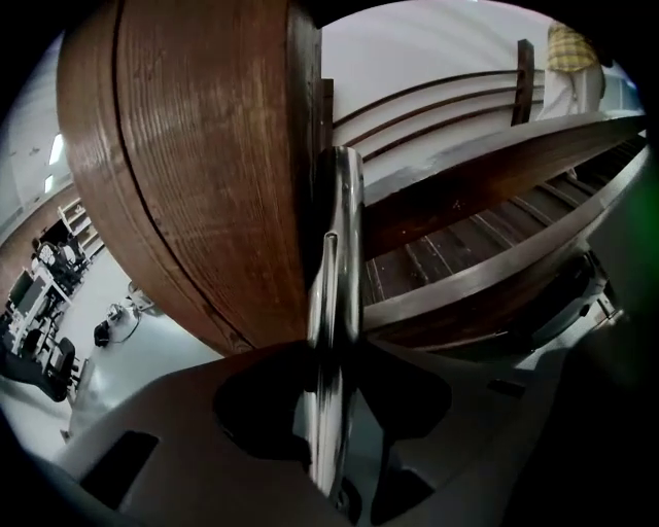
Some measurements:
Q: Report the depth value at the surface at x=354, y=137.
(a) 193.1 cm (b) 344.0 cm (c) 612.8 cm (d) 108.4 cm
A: d
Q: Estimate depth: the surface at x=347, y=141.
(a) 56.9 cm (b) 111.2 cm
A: b
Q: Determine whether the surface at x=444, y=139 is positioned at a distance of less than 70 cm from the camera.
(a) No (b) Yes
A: a
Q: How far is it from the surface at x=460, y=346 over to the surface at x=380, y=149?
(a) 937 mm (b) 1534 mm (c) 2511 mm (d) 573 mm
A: b
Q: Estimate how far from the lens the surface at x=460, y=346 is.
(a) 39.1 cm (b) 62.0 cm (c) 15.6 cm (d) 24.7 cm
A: b
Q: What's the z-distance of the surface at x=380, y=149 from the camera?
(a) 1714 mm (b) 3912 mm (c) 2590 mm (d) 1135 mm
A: d
